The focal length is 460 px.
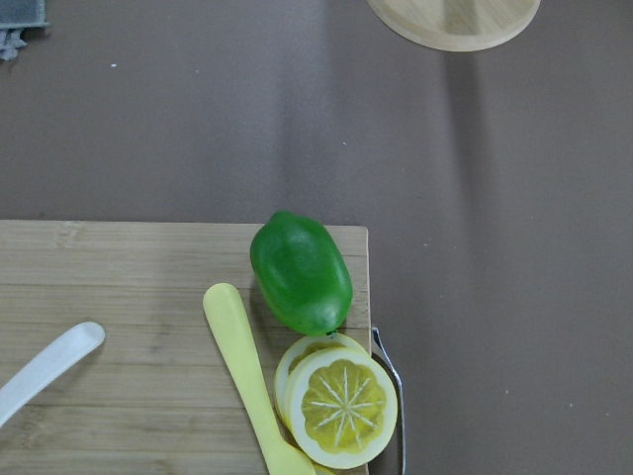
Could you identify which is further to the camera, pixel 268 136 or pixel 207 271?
pixel 268 136

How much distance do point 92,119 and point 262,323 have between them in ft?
0.640

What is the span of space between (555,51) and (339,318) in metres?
0.283

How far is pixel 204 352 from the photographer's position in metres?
0.264

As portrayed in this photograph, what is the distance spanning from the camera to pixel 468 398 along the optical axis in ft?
0.905

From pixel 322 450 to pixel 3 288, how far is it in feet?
0.687

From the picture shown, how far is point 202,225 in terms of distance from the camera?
28.9 cm

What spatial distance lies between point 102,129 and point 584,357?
35.6 centimetres

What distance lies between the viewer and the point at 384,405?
0.242 metres

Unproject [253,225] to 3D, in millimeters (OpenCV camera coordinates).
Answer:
(-41, -7, 290)

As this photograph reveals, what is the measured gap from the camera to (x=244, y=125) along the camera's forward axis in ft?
1.082

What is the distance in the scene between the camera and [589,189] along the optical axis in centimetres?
32.2

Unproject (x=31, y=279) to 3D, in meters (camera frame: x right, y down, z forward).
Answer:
(-0.172, 0.026, 0.274)

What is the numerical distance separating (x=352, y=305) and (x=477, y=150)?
14.9 centimetres

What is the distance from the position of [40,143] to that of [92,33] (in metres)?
0.099

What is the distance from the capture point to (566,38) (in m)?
0.363

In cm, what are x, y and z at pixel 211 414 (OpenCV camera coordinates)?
(-5.9, 9.9, 25.4)

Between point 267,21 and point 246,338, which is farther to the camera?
point 267,21

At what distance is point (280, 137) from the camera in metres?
0.328

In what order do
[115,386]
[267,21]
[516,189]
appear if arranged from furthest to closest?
[267,21], [516,189], [115,386]

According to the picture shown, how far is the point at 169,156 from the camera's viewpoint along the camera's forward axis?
1.049 feet

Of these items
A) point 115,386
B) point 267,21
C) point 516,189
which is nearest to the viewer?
point 115,386
